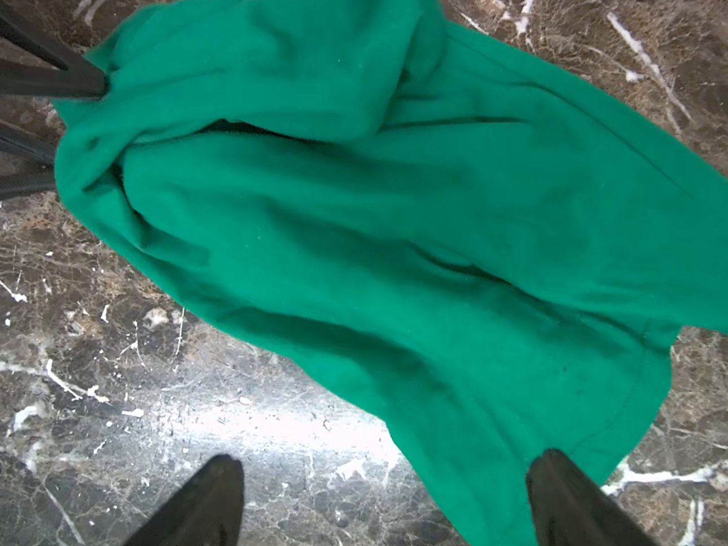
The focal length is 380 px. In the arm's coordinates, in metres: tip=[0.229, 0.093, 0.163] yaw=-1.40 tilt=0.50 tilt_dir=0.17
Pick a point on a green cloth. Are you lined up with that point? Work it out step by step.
Green cloth: pixel (419, 214)
Spot straight below the gripper: (387, 351)
Error right in the picture ≈ 0.018 m
Error up in the picture ≈ 0.080 m
Picture right, in the arm's axes = (cos(yaw), sin(yaw)) = (cos(-1.40), sin(-1.40)) = (0.170, -0.985)
Picture up, in the arm's axes = (-sin(yaw), cos(yaw)) = (0.985, 0.170)
Move = error right × picture right + error up × picture up = 0.018 × (0.170, -0.985) + 0.080 × (0.985, 0.170) = (0.082, -0.004) m
Target = tip + move = (0.229, 0.093) + (0.082, -0.004) = (0.311, 0.089) m
Length of the move = √(0.082² + (-0.004)²) = 0.082 m
Lined up (within 0.02 m)? 0.082 ≥ 0.02, so no
